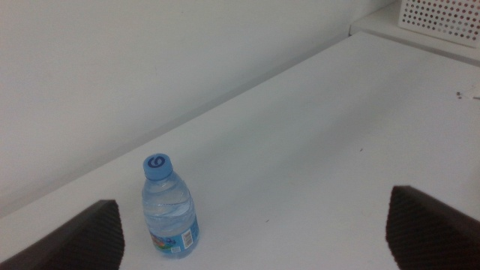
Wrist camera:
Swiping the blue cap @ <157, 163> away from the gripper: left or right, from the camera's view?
left

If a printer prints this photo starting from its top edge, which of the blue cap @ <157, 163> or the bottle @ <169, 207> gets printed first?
the blue cap

